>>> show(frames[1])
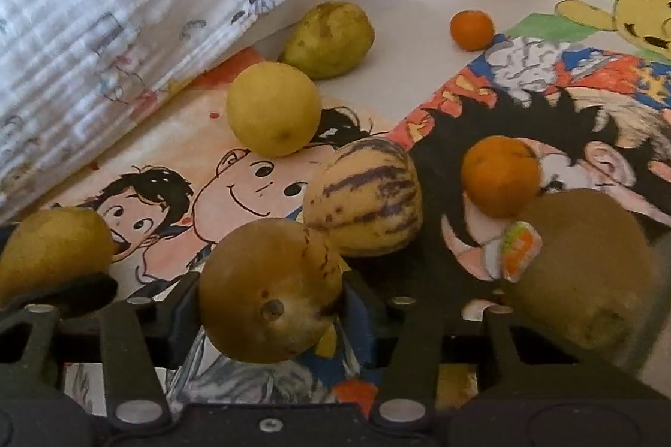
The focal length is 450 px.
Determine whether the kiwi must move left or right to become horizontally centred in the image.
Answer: Left.
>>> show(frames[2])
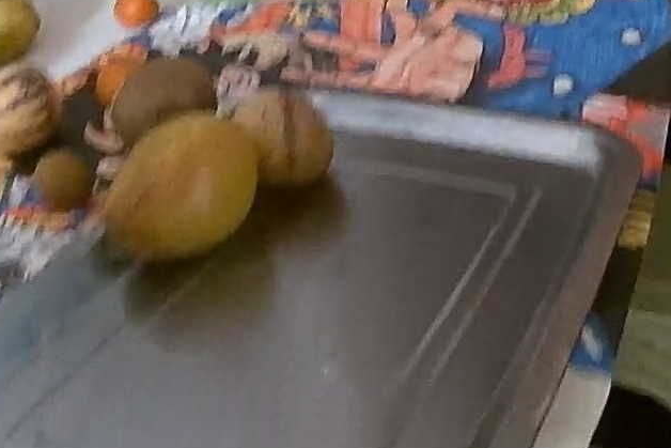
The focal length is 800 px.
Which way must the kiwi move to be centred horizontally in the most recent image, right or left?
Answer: Right.
